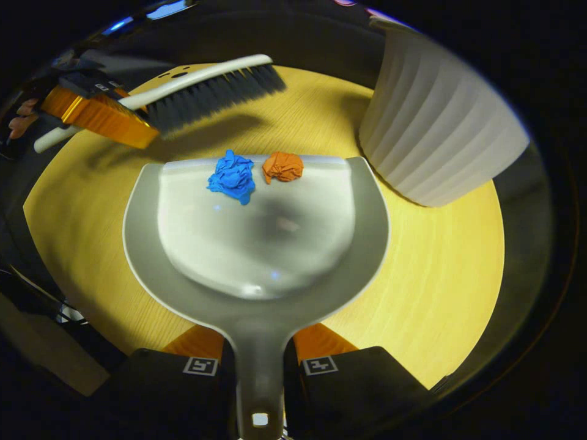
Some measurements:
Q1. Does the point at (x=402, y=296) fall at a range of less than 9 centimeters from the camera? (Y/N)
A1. N

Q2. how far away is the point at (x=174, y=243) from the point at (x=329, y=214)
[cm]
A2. 14.2

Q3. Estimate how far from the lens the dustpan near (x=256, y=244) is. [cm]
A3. 16.2

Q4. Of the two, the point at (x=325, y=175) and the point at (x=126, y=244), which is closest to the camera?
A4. point at (x=126, y=244)

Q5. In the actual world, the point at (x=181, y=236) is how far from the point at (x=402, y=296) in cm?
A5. 23.4

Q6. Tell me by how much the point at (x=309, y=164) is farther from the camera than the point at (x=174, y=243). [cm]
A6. 3.1

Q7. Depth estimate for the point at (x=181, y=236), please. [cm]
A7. 15.1

